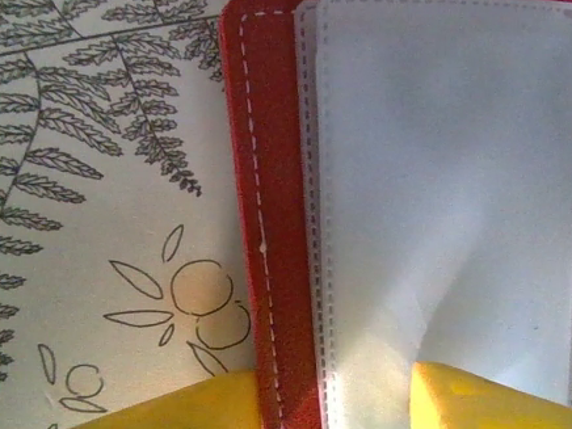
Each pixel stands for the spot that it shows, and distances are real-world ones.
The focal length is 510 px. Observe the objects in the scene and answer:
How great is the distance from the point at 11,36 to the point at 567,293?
0.353ft

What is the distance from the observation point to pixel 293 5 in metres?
0.082

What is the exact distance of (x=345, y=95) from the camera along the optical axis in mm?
81

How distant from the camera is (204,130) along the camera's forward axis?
0.291 feet

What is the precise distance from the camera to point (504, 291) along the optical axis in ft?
0.302

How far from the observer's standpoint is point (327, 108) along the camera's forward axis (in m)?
0.081

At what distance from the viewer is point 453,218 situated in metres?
0.088

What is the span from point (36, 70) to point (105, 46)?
11 millimetres

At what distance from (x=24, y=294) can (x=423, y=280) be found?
0.066m

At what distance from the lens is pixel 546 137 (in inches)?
3.56

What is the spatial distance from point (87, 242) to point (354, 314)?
0.046m

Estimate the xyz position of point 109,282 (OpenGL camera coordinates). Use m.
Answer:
(-0.029, -0.011, -0.088)

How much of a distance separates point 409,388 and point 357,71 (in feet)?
0.186

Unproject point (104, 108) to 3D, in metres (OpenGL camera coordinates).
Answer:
(-0.029, 0.017, -0.085)

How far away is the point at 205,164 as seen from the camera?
0.089 metres

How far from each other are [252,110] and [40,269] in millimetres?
43

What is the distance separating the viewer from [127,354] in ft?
0.295

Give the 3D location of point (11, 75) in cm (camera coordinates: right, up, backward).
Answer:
(-4.3, 2.2, -8.2)
